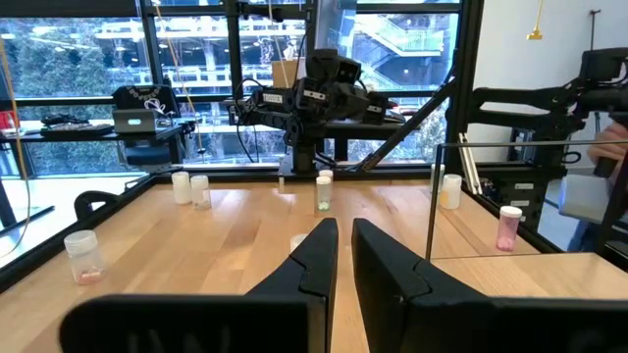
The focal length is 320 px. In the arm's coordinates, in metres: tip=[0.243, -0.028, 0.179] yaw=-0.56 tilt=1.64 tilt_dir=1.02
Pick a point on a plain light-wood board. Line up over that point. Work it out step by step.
Plain light-wood board: pixel (178, 249)
Spot straight below the gripper: below the picture
Error right in the picture ≈ -0.223 m
Error up in the picture ≈ 0.337 m
Picture right, in the arm's axes = (cos(yaw), sin(yaw)) = (cos(-0.56), sin(-0.56)) = (0.847, -0.531)
Picture up, in the arm's axes = (-sin(yaw), cos(yaw)) = (0.531, 0.847)
Move = error right × picture right + error up × picture up = -0.223 × (0.847, -0.531) + 0.337 × (0.531, 0.847) = (-0.010, 0.404) m
New position = tip + move = (0.243, -0.028) + (-0.010, 0.404) = (0.233, 0.376) m
Length of the move = √((-0.010)² + 0.404²) = 0.404 m
Lined up already (within 0.02 m)? 0.404 ≥ 0.02, so no
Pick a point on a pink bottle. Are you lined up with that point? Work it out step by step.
Pink bottle: pixel (511, 212)
Spot straight below the gripper: below the picture
Error right in the picture ≈ 0.267 m
Error up in the picture ≈ 0.321 m
Picture right, in the arm's axes = (cos(yaw), sin(yaw)) = (cos(-0.56), sin(-0.56)) = (0.847, -0.531)
Picture up, in the arm's axes = (-sin(yaw), cos(yaw)) = (0.531, 0.847)
Move = error right × picture right + error up × picture up = 0.267 × (0.847, -0.531) + 0.321 × (0.531, 0.847) = (0.397, 0.130) m
New position = tip + move = (0.243, -0.028) + (0.397, 0.130) = (0.640, 0.102) m
Length of the move = √(0.397² + 0.130²) = 0.418 m
Lined up (within 0.02 m)? 0.418 ≥ 0.02, so no
